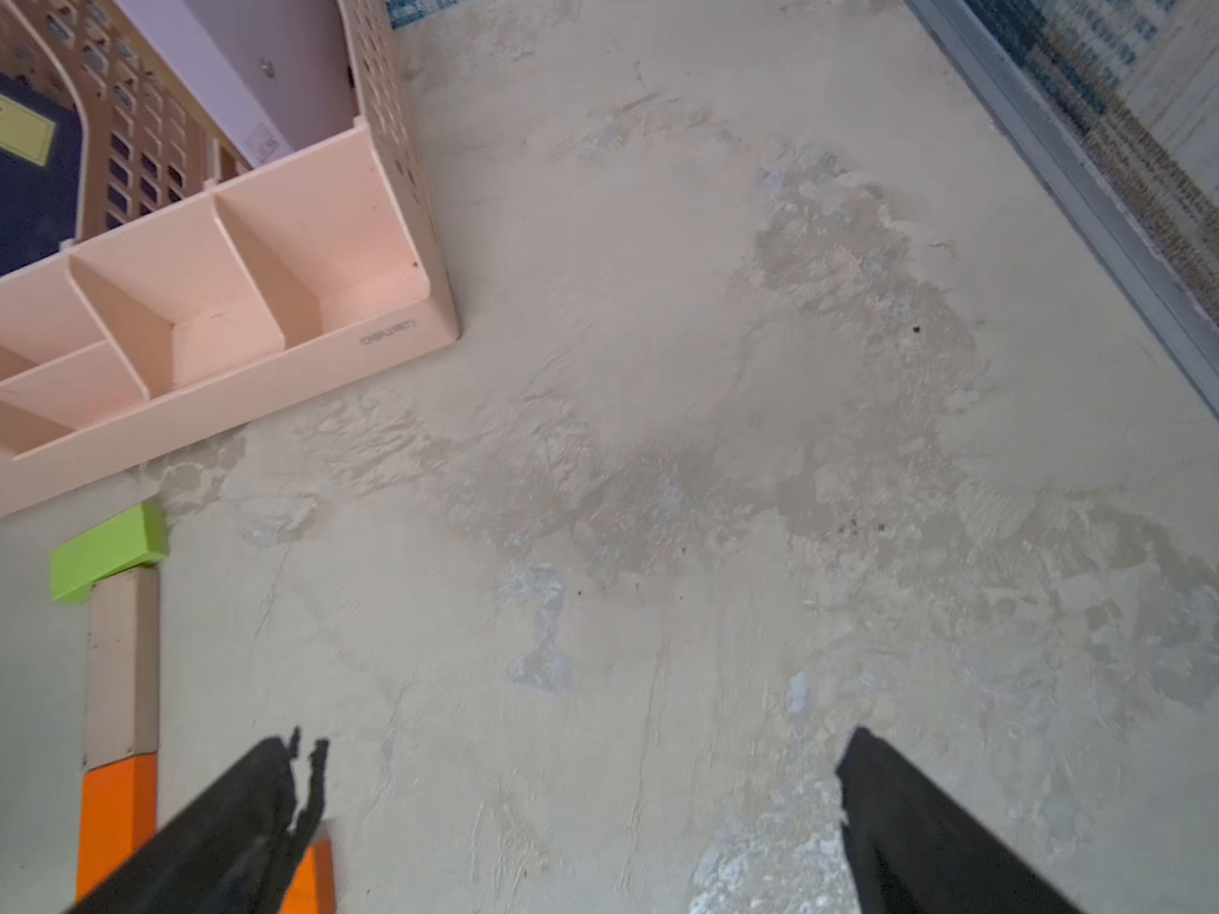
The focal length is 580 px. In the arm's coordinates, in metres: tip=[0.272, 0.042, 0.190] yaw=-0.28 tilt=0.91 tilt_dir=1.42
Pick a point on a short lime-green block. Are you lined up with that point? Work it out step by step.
Short lime-green block: at (123, 544)
Where the gripper would land, going straight down: (639, 762)
Gap right in the picture: about -0.280 m
Gap up in the picture: about 0.098 m
Picture right, in the arm's axes = (cos(yaw), sin(yaw)) = (cos(-0.28), sin(-0.28)) = (0.961, -0.276)
Picture up, in the arm's axes = (-sin(yaw), cos(yaw)) = (0.276, 0.961)
Move = gap right * picture right + gap up * picture up = -0.280 * (0.961, -0.276) + 0.098 * (0.276, 0.961) = (-0.242, 0.171) m
Target = tip + move = (0.272, 0.042) + (-0.242, 0.171) = (0.030, 0.213) m
Distance to move = sqrt((-0.242)^2 + 0.171^2) = 0.296 m
Lined up (within 0.02 m)? 0.296 >= 0.02, so no
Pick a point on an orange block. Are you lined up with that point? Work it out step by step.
Orange block: at (117, 787)
Where the gripper would land, going straight down: (639, 762)
Gap right in the picture: about -0.251 m
Gap up in the picture: about -0.013 m
Picture right, in the arm's axes = (cos(yaw), sin(yaw)) = (cos(-0.28), sin(-0.28)) = (0.961, -0.276)
Picture up, in the arm's axes = (-sin(yaw), cos(yaw)) = (0.276, 0.961)
Move = gap right * picture right + gap up * picture up = -0.251 * (0.961, -0.276) + (-0.013) * (0.276, 0.961) = (-0.245, 0.057) m
Target = tip + move = (0.272, 0.042) + (-0.245, 0.057) = (0.027, 0.099) m
Distance to move = sqrt((-0.245)^2 + 0.057^2) = 0.252 m
Lined up (within 0.02 m)? 0.252 >= 0.02, so no
